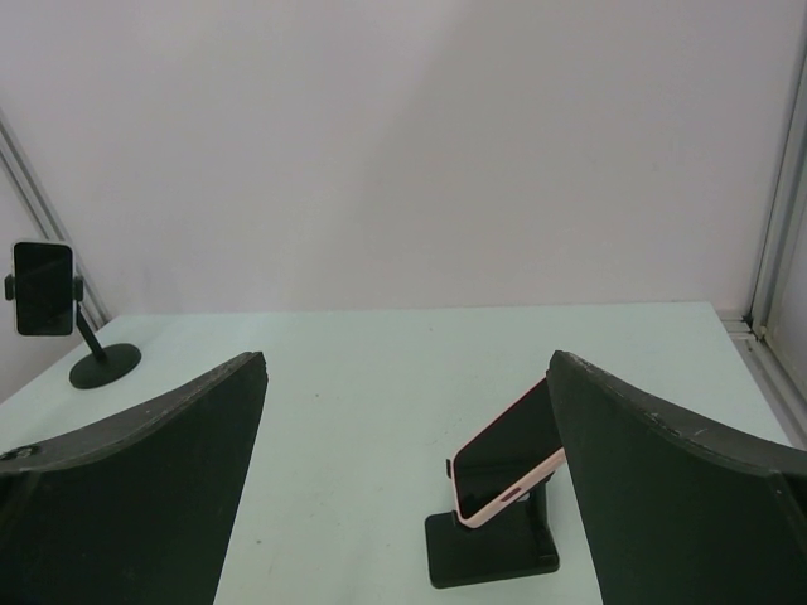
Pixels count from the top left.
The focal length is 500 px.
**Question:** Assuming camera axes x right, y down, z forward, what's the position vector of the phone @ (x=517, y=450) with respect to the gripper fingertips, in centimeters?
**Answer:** 8.6, 9.6, 23.5

